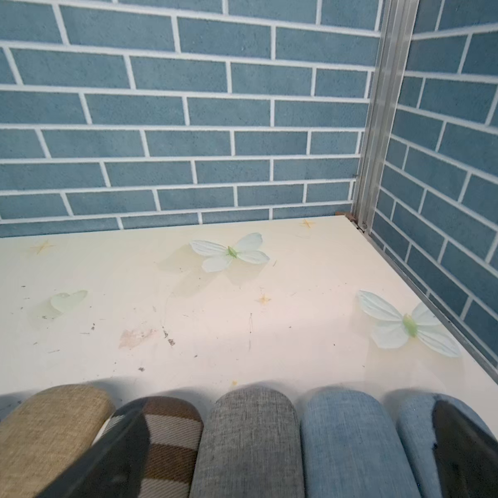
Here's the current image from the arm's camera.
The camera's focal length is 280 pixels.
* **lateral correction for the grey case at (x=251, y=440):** left
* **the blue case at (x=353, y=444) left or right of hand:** right
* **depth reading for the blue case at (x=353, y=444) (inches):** 6.8
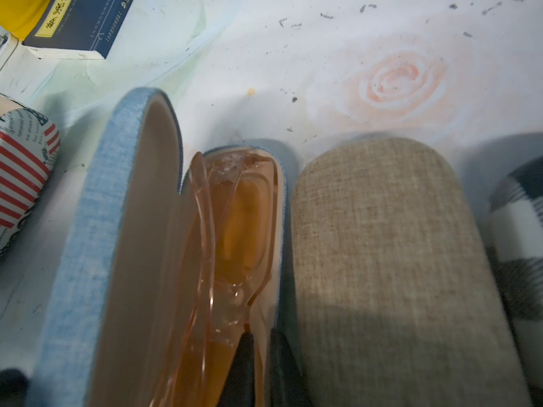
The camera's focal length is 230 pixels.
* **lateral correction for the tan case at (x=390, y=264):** right
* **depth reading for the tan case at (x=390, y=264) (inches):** 3.0
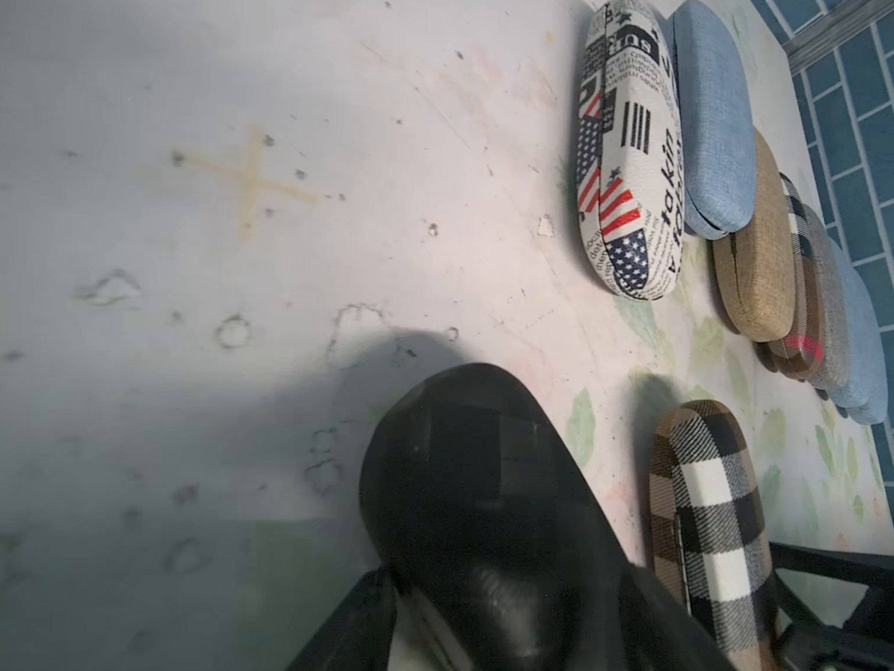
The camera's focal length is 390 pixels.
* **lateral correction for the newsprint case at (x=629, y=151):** right
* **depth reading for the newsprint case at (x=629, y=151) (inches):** 6.6
